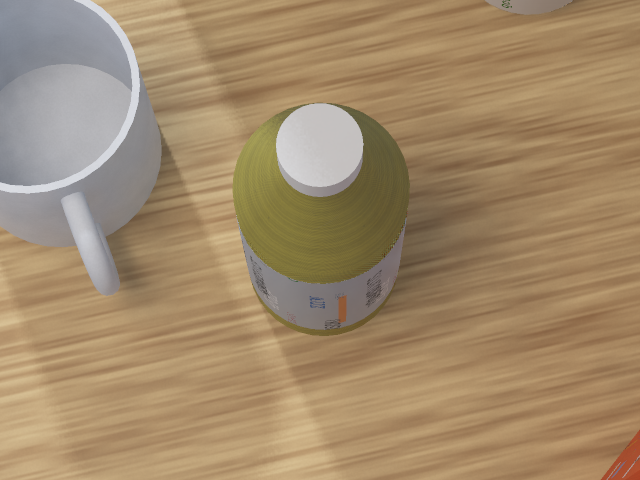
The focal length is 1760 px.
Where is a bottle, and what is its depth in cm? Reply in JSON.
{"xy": [322, 216], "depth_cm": 62.7}
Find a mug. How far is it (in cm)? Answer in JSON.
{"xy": [71, 128], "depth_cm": 78.8}
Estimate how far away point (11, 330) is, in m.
0.770
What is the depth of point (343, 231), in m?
0.634
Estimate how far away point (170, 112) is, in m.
0.794
